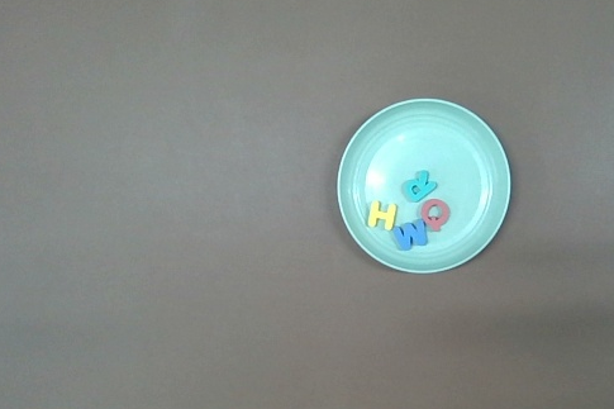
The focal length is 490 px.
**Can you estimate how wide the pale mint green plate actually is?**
20.0 centimeters

